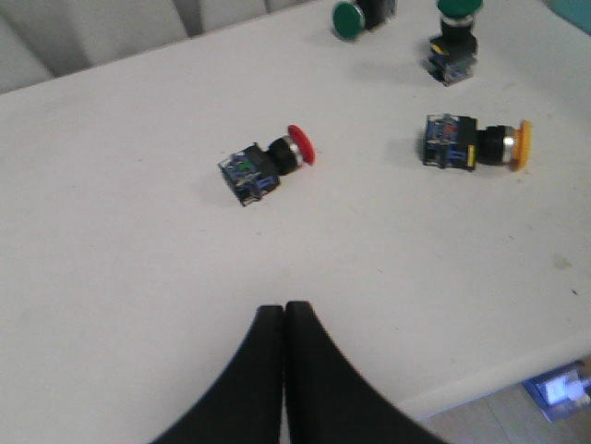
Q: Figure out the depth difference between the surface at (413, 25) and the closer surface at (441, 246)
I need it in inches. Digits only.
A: 6.5
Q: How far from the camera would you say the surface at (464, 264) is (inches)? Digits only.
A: 12.2
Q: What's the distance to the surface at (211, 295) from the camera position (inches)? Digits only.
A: 12.5
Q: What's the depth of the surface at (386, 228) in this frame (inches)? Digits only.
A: 13.1
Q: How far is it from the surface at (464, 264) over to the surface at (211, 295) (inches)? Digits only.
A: 6.9
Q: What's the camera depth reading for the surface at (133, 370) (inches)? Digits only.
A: 11.5
